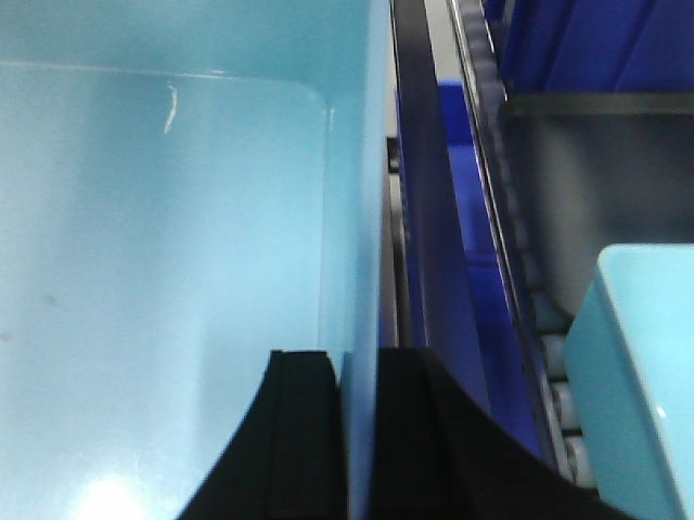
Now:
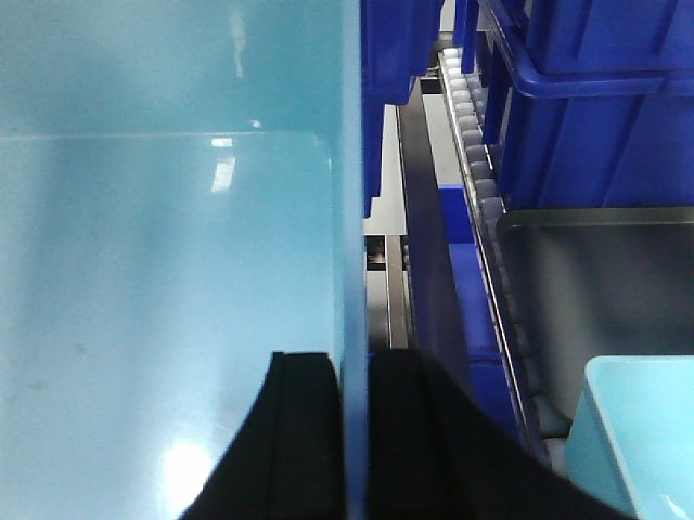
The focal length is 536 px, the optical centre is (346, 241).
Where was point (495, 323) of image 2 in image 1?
[491, 219]
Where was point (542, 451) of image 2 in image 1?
[538, 347]
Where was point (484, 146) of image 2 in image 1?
[485, 25]
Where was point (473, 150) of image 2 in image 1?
[473, 29]
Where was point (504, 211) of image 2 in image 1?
[506, 98]
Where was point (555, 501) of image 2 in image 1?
on the gripper
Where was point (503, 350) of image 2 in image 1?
[499, 245]
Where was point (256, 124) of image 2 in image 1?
out of view
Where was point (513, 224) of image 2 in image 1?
[515, 112]
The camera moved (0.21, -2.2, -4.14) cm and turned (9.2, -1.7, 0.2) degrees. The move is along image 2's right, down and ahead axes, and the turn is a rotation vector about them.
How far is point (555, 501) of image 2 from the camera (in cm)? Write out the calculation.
Same point in image 1: it moves with the camera, so can't triangulate
Estimated depth ≈ 6.8 cm
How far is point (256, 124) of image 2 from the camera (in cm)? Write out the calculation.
Same point in image 1: out of view, so can't triangulate
Estimated depth ≈ 23.4 cm
